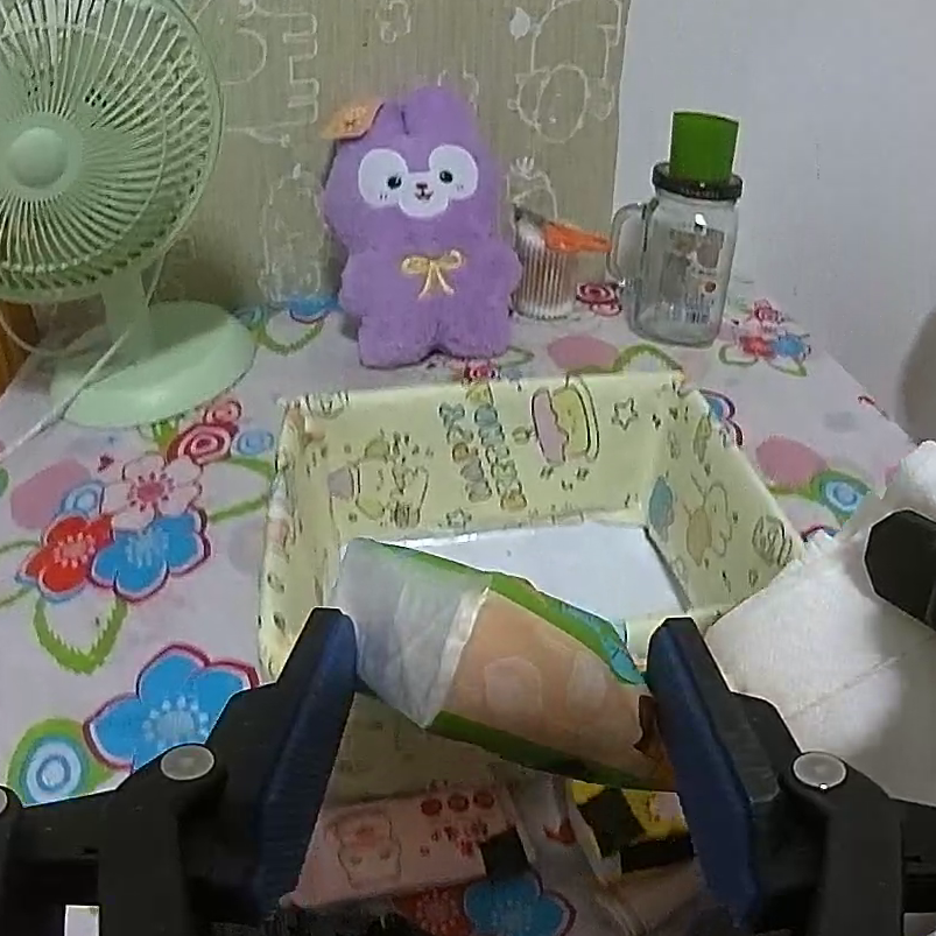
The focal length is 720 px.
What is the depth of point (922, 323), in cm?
79.3
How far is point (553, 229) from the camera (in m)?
0.562
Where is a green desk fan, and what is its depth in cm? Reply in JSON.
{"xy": [57, 108], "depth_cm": 30.3}
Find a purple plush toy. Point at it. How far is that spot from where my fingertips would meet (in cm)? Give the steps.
Where the fingertips would meet: at (495, 628), depth ≈ 13.1 cm
Purple plush toy: at (414, 182), depth ≈ 50.5 cm
Ahead = object depth − fingertip depth = 50.5 − 13.1 = 37.4 cm
Right of the fingertips ≈ -6.1 cm
Down from the fingertips ≈ -22.7 cm
Total distance = √(ahead² + right² + down²) = √(37.4² + (-6.1)² + (-22.7)²) = 44.2 cm
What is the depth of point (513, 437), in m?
0.345
